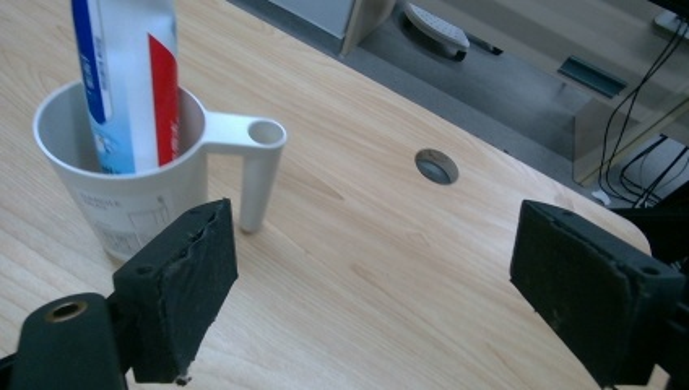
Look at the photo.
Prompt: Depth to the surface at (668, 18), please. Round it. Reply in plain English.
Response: The surface at (668, 18) appears at a camera distance of 107 cm.

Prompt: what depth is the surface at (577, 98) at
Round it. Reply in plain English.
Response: Along the camera's viewing axis, the surface at (577, 98) is 204 cm out.

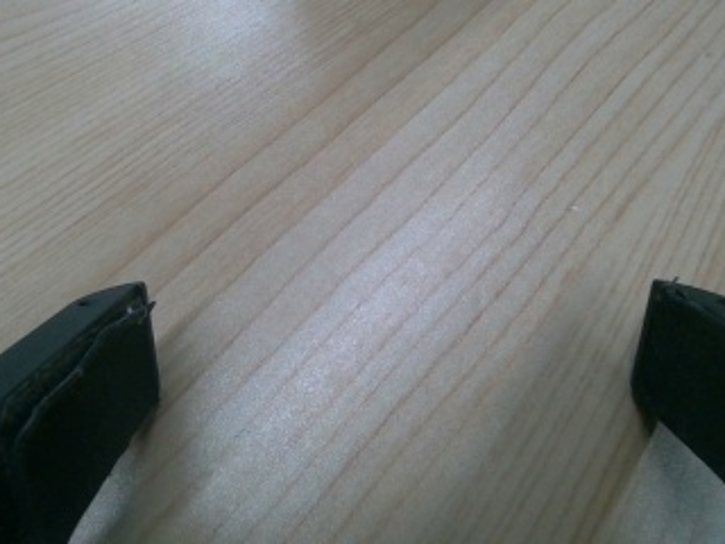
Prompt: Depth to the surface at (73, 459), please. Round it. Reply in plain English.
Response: The surface at (73, 459) appears at a camera distance of 6 cm.

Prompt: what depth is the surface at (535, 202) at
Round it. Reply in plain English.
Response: Along the camera's viewing axis, the surface at (535, 202) is 12 cm out.

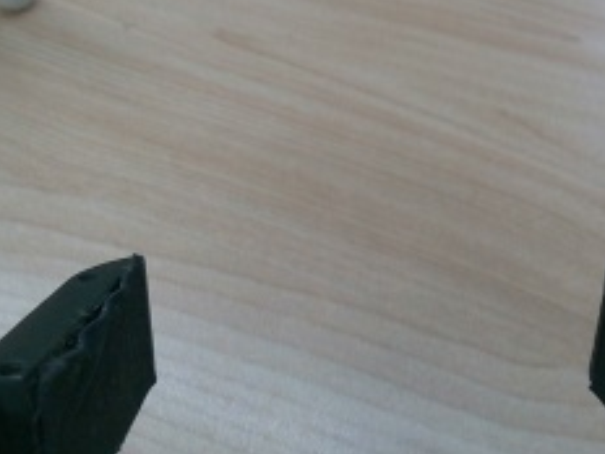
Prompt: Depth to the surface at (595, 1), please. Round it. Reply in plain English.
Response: The surface at (595, 1) appears at a camera distance of 26 cm.

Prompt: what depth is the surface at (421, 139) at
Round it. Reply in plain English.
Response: Along the camera's viewing axis, the surface at (421, 139) is 20 cm out.

